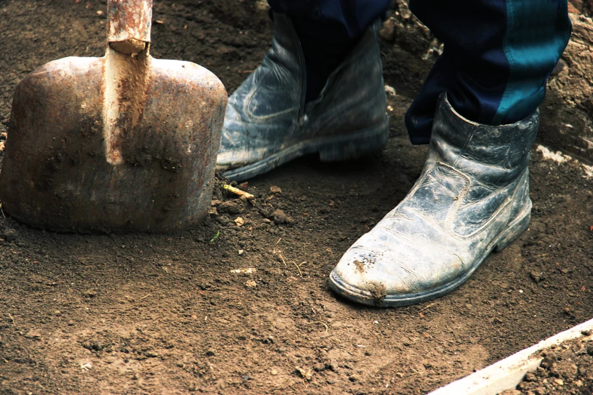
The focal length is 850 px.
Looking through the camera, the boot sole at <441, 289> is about 41.3 inches away.
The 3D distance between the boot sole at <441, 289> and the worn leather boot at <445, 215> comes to 3.9 inches.
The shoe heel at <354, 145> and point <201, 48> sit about 16.0 inches from each other.
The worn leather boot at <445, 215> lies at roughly 42.6 inches from the camera.
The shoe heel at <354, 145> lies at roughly 49.6 inches from the camera.
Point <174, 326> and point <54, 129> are 10.5 inches apart.
